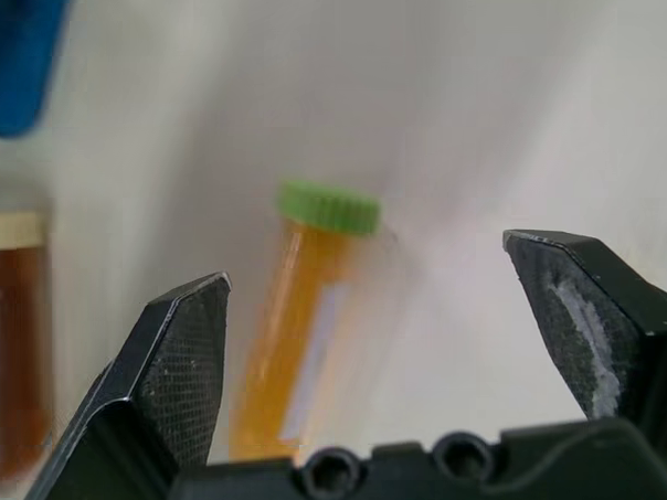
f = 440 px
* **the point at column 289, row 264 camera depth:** 14.7 centimetres.
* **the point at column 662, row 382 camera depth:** 6.1 centimetres.
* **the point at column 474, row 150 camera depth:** 15.1 centimetres.
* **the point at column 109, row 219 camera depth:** 17.2 centimetres.
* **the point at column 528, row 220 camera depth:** 14.9 centimetres.
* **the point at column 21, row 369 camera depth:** 17.4 centimetres.
